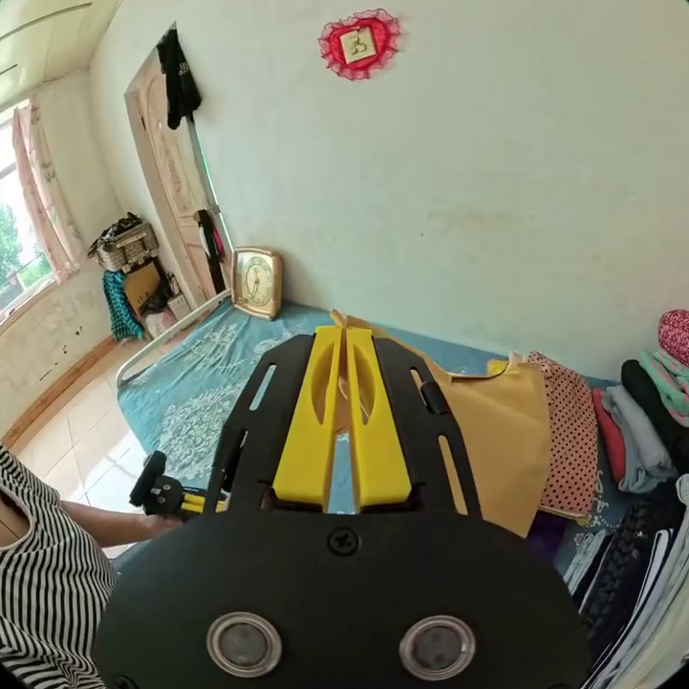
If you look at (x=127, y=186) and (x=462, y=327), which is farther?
(x=127, y=186)

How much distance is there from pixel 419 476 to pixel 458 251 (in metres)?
0.98

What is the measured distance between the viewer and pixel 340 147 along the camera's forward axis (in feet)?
2.83

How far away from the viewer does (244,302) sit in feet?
5.20

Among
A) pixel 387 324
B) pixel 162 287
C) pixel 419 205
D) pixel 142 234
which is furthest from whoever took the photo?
pixel 162 287

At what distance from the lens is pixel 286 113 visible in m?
0.86

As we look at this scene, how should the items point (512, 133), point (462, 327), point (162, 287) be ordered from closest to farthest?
point (512, 133), point (462, 327), point (162, 287)

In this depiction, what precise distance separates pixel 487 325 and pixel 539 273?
11.69 inches

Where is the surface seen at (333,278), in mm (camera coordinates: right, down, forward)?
(-57, -327, 1296)

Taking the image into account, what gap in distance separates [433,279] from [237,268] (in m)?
1.18

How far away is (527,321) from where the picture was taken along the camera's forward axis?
867 mm

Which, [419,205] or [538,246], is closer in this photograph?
[538,246]

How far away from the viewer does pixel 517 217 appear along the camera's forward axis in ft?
2.27

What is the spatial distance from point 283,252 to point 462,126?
105.0cm

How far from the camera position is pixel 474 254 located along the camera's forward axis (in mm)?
851

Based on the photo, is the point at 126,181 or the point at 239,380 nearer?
the point at 239,380

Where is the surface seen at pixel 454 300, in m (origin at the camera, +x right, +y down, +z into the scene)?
(0.440, -0.174, 1.006)

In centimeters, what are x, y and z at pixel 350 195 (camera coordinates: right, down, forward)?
(2.4, -59.9, 97.6)

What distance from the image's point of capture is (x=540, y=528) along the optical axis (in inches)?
18.46

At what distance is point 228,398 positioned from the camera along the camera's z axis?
105.7 centimetres

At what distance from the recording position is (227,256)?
1622 mm

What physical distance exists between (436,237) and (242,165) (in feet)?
3.46
